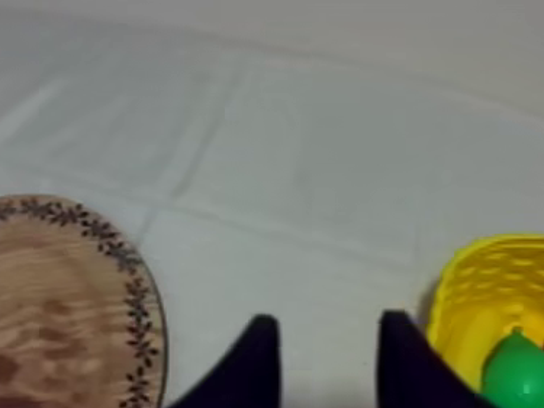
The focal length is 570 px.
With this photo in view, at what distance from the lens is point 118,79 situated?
1.900ft

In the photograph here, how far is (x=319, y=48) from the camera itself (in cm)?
56.4

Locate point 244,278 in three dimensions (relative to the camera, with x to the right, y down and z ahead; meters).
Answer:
(-0.023, 0.060, 0.461)

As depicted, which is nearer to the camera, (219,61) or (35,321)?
(35,321)

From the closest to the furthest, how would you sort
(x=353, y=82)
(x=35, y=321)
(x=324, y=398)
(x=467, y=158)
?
(x=324, y=398), (x=35, y=321), (x=467, y=158), (x=353, y=82)

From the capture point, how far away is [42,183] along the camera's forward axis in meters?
0.52

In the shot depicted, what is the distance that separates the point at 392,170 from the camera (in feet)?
1.65

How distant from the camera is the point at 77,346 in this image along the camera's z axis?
1.434ft

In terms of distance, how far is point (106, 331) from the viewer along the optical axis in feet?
1.44

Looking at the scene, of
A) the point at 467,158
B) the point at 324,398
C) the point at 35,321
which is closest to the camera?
the point at 324,398

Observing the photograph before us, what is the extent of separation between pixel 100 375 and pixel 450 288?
0.905ft

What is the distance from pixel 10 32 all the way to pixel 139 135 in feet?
0.88

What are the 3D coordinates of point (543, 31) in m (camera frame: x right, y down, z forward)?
(0.240, -0.158, 0.449)

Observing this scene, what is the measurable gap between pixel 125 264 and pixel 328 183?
0.19 metres

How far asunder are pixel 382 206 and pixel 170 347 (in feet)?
0.71

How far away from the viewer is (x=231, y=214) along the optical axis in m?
0.49

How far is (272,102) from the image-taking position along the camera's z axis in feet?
1.80

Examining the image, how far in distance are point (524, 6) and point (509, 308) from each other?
26.2 centimetres

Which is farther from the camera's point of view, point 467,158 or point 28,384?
point 467,158

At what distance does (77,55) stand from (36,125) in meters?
0.10

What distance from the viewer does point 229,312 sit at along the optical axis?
447 mm

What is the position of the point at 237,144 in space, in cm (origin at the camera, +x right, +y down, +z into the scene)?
(-3.3, -5.5, 52.8)

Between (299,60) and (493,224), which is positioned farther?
(299,60)
